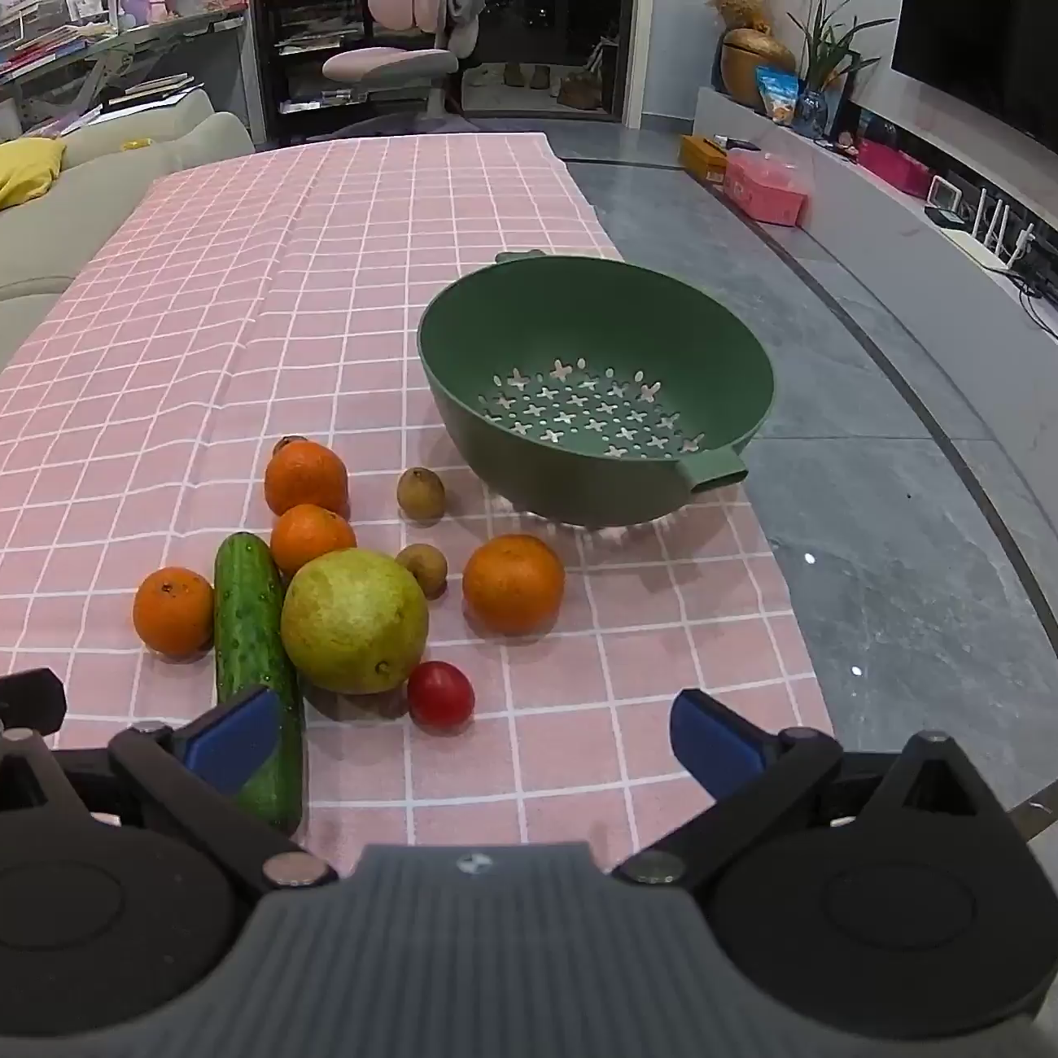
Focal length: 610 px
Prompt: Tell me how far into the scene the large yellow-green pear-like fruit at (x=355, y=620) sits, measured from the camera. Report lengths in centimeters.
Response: In this image, the depth of the large yellow-green pear-like fruit at (x=355, y=620) is roughly 23.0 cm.

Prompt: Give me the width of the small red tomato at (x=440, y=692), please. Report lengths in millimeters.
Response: The physical width of the small red tomato at (x=440, y=692) comes out to 29 mm.

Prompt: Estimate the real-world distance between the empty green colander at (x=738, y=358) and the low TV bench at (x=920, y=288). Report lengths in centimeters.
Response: A string stretched from the empty green colander at (x=738, y=358) to the low TV bench at (x=920, y=288) would measure 144.6 cm.

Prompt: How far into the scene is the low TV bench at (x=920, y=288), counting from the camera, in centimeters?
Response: The z-distance from the camera to the low TV bench at (x=920, y=288) is 119.2 cm.

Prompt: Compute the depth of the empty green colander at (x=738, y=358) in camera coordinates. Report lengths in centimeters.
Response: The empty green colander at (x=738, y=358) has a depth from the camera of 33.3 cm.

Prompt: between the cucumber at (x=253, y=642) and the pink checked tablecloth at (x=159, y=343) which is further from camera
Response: In this photo, of the cucumber at (x=253, y=642) and the pink checked tablecloth at (x=159, y=343), the more distant one is the pink checked tablecloth.

